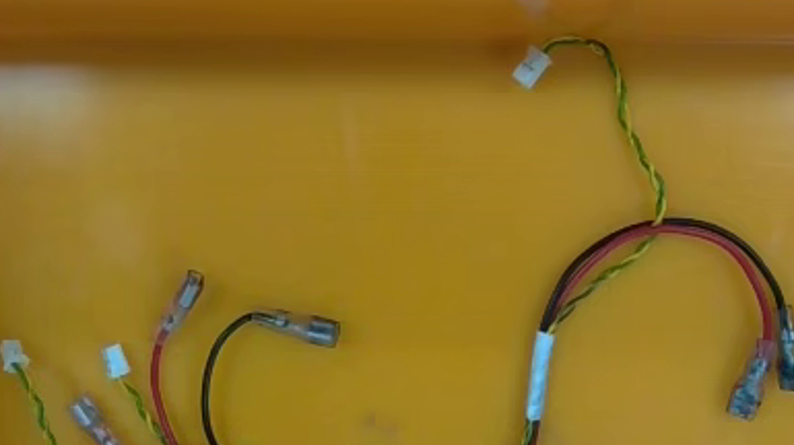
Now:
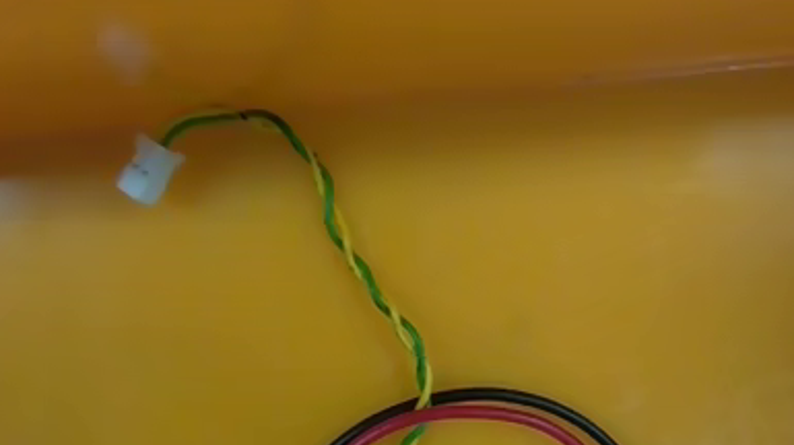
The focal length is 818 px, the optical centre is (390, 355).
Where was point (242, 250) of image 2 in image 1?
[568, 120]
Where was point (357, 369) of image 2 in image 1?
[621, 198]
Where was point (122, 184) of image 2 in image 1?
[515, 74]
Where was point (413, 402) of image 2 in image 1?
[651, 222]
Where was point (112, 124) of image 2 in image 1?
[515, 39]
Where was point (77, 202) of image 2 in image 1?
[481, 82]
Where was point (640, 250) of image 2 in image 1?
out of view
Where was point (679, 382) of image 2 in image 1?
out of view
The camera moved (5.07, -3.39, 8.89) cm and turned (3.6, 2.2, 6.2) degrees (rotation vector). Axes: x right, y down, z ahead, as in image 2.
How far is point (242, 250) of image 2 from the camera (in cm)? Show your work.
Match in image 1: (568, 120)
Lens distortion: small
Corrected for the turn = (568, 120) rotated by (-3.6, -2.2, -6.2) degrees = (510, 160)
Disparity in x = 510 - 242 = 268 px
Pixels from centre = 510 - 390 = 120 px
Depth = (focal length * move right - pixels from centre * move ahead) / disparity = (818 * 5.07 - 120 * 8.89) / 268 = (4147.26 - 1066.8) / 268 = 3080.46 / 268 = 11.5 cm
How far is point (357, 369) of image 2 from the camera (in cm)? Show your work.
Match in image 1: (621, 198)
Lens distortion: small
Corrected for the turn = (621, 198) rotated by (-3.6, -2.2, -6.2) degrees = (570, 230)
Disparity in x = 570 - 357 = 213 px
Pixels from centre = 570 - 390 = 180 px
Depth = (focal length * move right - pixels from centre * move ahead) / disparity = (818 * 5.07 - 180 * 8.89) / 213 = (4147.26 - 1600.2) / 213 = 2547.06 / 213 = 12.0 cm
